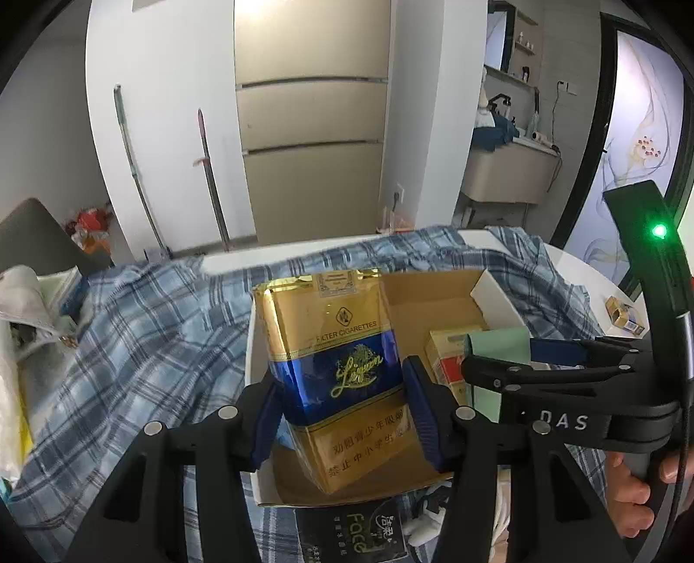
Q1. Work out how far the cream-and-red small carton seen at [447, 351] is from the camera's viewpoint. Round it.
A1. around 0.21 meters

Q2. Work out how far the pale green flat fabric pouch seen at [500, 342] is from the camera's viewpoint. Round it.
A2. around 0.17 meters

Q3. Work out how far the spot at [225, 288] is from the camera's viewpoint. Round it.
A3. around 0.28 meters

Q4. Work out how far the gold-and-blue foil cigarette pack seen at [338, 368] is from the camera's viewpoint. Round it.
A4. around 0.10 meters

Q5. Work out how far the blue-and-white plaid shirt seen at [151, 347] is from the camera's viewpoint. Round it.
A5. around 0.20 meters

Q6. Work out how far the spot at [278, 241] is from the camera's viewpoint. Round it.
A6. around 1.10 meters

